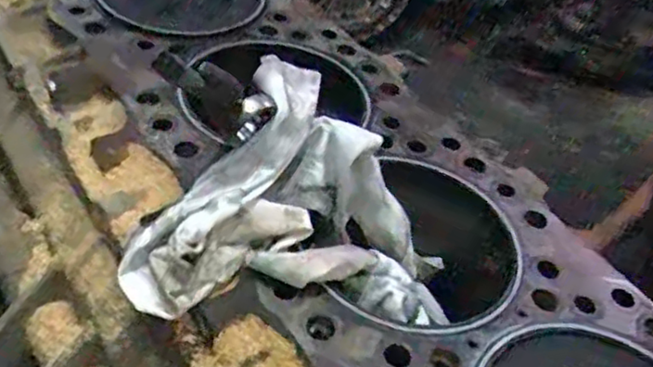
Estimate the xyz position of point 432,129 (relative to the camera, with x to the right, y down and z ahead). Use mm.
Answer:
(82, -42, 509)

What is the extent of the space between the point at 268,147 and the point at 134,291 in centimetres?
10.7

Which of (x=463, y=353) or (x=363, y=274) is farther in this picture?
(x=363, y=274)

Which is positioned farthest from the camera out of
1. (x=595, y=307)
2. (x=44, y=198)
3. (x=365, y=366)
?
(x=44, y=198)

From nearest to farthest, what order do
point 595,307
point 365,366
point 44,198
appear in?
point 365,366, point 595,307, point 44,198

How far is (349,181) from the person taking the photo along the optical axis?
1.421ft

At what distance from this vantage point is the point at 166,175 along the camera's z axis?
1.402 feet

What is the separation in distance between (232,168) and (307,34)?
0.778 ft

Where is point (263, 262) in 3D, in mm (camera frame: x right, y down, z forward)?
(-35, 44, 367)

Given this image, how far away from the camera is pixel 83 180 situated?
439 millimetres

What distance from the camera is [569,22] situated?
359mm

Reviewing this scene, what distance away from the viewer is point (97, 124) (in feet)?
1.505

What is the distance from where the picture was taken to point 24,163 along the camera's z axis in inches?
19.60

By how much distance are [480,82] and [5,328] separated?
0.385m

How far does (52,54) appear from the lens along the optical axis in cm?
51.8

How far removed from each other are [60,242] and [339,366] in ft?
0.731

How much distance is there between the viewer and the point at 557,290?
0.401m

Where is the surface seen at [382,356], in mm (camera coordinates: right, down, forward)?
(30, 93, 353)

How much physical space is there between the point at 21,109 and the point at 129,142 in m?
0.130

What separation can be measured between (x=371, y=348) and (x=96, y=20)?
36.2 centimetres

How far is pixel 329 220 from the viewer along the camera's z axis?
0.438 metres

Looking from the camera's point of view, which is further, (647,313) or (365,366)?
(647,313)
